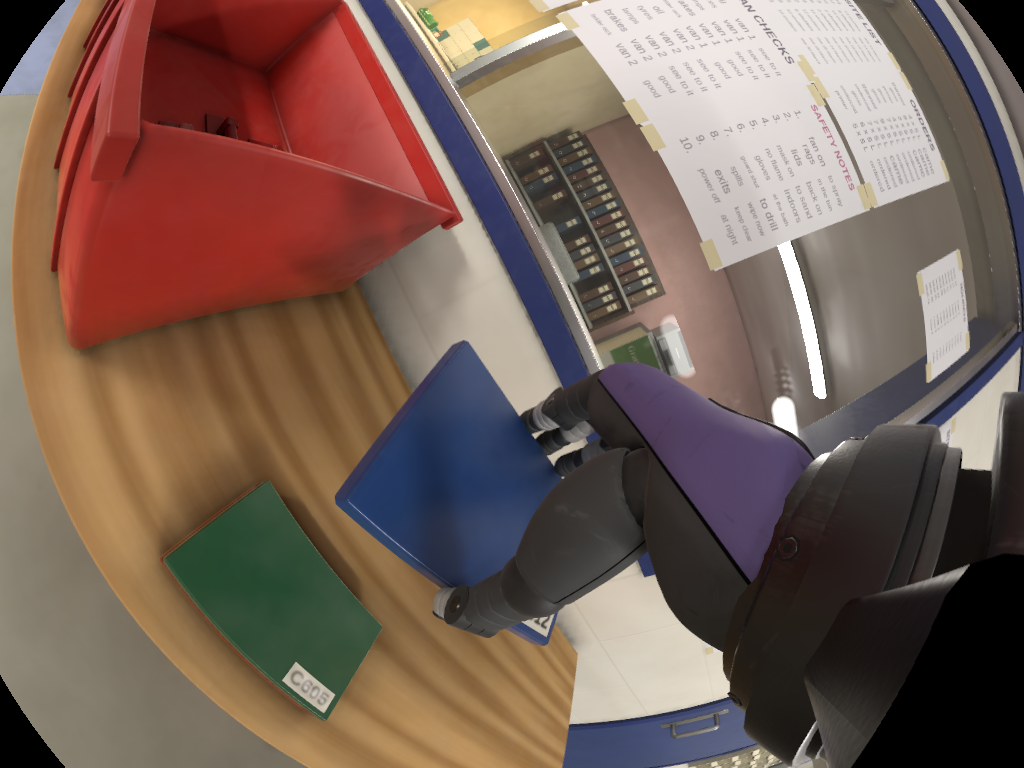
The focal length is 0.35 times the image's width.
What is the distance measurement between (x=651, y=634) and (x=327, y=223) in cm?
79.8

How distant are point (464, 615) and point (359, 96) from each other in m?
0.503

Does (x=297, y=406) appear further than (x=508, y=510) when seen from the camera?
Yes

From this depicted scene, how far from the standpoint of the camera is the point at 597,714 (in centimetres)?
69.3

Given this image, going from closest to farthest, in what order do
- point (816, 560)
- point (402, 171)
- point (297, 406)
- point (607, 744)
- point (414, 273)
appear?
point (816, 560) < point (297, 406) < point (402, 171) < point (414, 273) < point (607, 744)

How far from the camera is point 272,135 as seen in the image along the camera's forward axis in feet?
1.022

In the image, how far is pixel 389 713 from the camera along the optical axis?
0.198 meters

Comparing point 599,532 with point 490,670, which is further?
point 490,670

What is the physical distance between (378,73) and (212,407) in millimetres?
406

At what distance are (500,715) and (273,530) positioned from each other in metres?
0.365

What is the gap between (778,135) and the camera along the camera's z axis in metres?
0.281

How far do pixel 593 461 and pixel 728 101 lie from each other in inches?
19.30

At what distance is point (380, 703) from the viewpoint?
0.199 meters

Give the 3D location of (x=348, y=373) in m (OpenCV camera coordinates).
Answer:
(-0.175, -0.011, 0.353)

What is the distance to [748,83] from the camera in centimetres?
26.6

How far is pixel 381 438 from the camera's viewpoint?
12.7 centimetres

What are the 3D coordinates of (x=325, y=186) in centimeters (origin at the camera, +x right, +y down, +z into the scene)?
(-10.6, -11.2, 16.1)

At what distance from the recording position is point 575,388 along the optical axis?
0.488 feet

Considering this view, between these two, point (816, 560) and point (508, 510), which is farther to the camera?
point (508, 510)

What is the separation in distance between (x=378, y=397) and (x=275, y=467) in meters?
0.166

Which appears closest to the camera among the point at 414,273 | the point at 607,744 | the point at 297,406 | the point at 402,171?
the point at 297,406

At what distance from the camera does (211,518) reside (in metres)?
0.157

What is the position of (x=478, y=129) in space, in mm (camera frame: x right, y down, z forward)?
(-40, -307, 351)
